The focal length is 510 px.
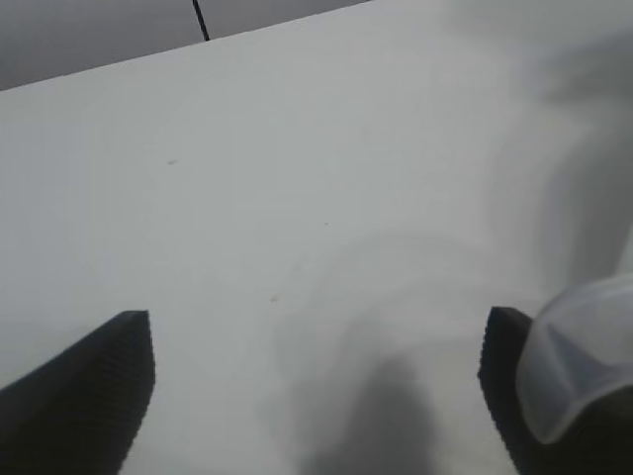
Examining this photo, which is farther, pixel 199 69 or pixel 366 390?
pixel 199 69

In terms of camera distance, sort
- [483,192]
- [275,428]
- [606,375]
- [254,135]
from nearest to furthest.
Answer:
[606,375] → [275,428] → [483,192] → [254,135]

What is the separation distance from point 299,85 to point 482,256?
15.1 cm

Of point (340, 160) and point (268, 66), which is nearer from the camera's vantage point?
point (340, 160)

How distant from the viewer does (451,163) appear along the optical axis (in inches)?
8.67

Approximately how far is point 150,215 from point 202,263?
1.69 inches

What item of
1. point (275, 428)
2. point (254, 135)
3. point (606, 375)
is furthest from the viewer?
point (254, 135)

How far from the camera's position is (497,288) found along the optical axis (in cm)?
17.7

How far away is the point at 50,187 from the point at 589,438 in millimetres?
254

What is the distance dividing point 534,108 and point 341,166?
9.1 cm

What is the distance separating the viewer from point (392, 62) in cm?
28.5

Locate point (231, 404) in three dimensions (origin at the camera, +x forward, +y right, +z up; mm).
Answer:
(165, -30, -58)

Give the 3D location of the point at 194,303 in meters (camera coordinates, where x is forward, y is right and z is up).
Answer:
(0.195, -0.049, -0.030)

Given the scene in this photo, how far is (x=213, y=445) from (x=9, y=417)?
92 millimetres

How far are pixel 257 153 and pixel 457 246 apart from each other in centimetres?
11.0

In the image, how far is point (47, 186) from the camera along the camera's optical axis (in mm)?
257

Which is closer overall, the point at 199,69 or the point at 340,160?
the point at 340,160

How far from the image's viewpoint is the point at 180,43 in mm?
423

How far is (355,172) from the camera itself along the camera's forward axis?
22.7cm

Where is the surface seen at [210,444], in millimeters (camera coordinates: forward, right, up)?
(158, -35, -67)

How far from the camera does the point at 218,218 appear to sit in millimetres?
224

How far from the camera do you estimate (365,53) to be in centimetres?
29.8

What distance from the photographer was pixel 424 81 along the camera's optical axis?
0.874ft
